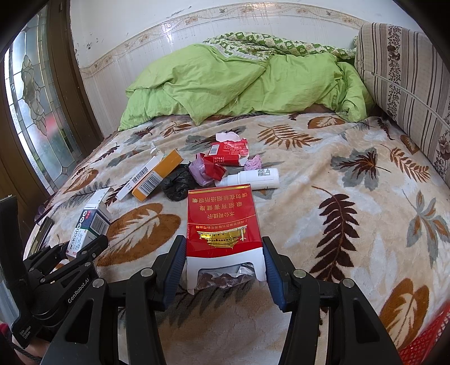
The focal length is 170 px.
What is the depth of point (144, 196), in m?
0.268
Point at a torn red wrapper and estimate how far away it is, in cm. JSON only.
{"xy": [228, 152], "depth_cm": 34.4}
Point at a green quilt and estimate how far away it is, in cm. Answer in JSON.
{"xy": [232, 74], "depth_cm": 50.3}
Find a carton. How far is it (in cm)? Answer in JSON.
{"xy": [94, 221], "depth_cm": 16.6}
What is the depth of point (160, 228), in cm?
22.6
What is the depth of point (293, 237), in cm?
17.8
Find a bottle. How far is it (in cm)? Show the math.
Pixel: (263, 178)
Edges: (215, 183), (278, 177)
Size in pixels = sqrt((278 - 215)**2 + (183 - 177)**2) = 63 px
Physical size ~ 9.6 cm
Distance = focal length * physical size / size in pixels = 170 * 9.6 / 63 = 25.9 cm
